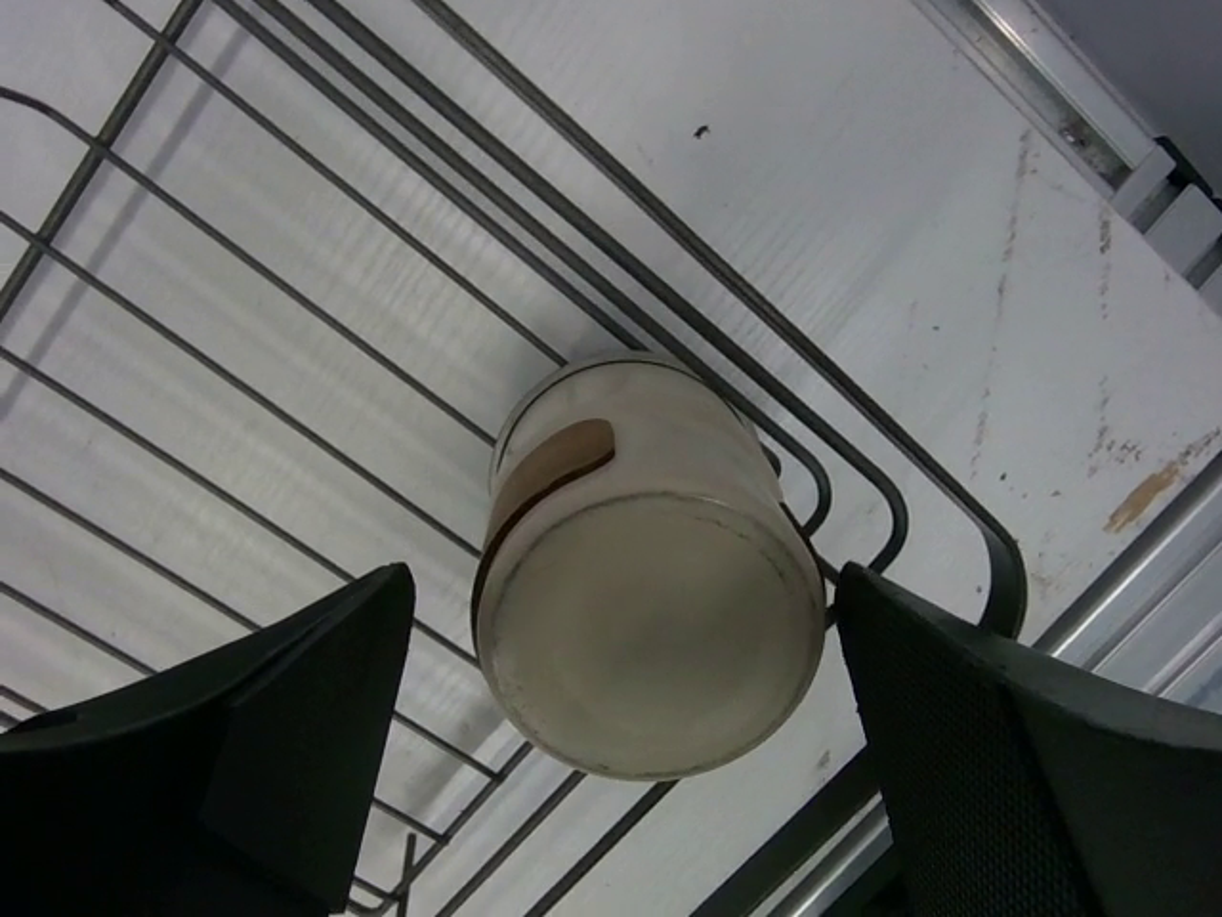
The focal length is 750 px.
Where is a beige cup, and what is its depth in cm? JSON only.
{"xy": [646, 602], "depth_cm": 13.5}
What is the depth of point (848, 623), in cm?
13.7
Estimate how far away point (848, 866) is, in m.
0.29
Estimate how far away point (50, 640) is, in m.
0.24
